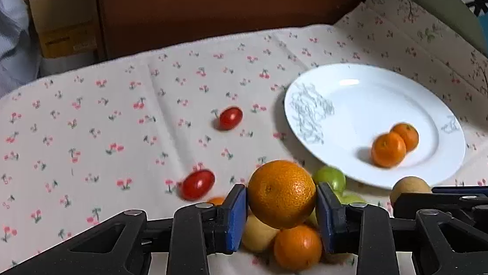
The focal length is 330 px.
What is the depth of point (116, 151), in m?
0.274
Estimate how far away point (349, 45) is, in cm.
49.9
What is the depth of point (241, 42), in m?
0.451
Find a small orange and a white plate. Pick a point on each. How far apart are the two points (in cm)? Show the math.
Small orange: pixel (388, 150), depth: about 28.4 cm
White plate: pixel (338, 107), depth: about 36.4 cm
Gap in the image plane: about 5.3 cm
Depth gap = 36.4 - 28.4 = 8.0 cm
Straight-line distance = sqrt(gap in the image plane^2 + depth gap^2) = sqrt(5.3^2 + 8.0^2) = 9.6 cm
